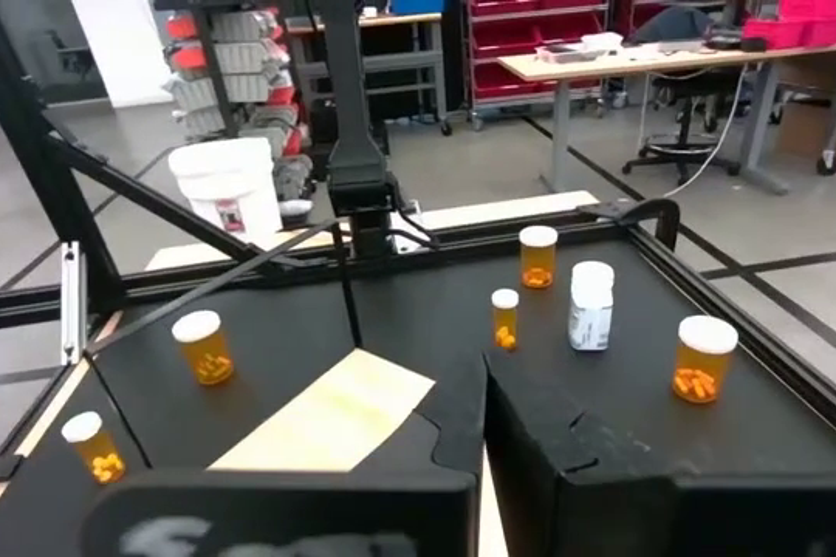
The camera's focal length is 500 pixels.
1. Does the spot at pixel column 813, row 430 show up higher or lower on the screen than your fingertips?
Lower
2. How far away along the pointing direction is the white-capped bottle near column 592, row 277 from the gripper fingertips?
36.5 centimetres
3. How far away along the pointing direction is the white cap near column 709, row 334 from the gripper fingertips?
28.6 centimetres
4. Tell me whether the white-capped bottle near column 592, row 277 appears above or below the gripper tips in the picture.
Above
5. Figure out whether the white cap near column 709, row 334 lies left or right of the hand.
Right
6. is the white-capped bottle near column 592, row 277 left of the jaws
No
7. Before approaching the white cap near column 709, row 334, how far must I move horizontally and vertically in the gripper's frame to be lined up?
Right by 22.5 centimetres / down by 13.7 centimetres
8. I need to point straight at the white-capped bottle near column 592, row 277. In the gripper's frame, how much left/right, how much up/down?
Right by 14.5 centimetres / down by 11.4 centimetres
